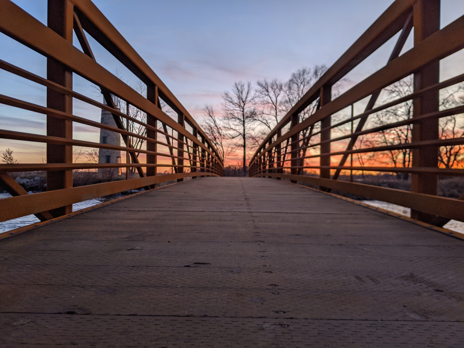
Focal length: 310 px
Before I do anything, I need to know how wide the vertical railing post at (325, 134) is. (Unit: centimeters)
10.1 centimeters
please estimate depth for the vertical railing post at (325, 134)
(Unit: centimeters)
367.3 centimeters
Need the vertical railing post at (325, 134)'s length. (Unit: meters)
1.265 meters
